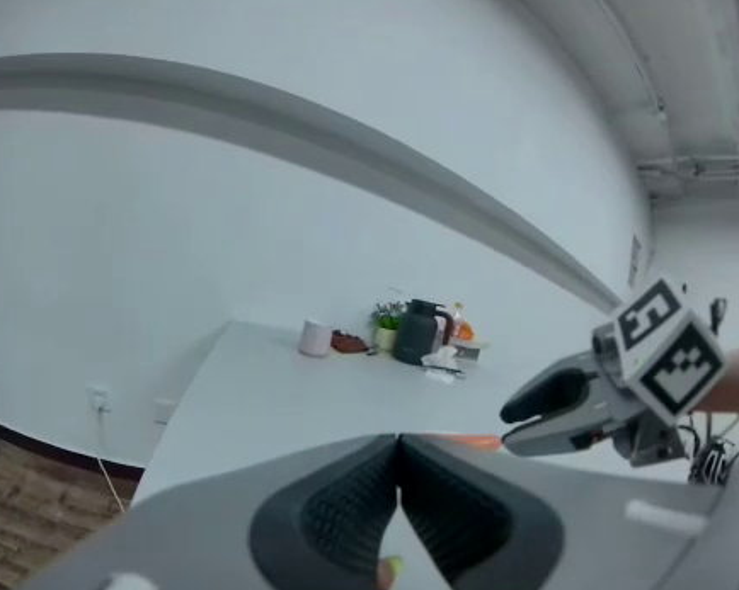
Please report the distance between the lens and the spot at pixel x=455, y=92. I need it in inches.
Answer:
The depth is 33.9 in.
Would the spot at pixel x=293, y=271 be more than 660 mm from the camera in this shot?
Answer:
yes
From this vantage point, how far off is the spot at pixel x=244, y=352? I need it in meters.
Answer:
Around 0.556 m.
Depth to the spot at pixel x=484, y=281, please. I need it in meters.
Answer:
Depth: 1.221 m.
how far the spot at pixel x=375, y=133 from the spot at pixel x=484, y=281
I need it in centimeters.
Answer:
I'd say 85.6 cm.
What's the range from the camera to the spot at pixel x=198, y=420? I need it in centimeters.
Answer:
Estimated at 28.3 cm.
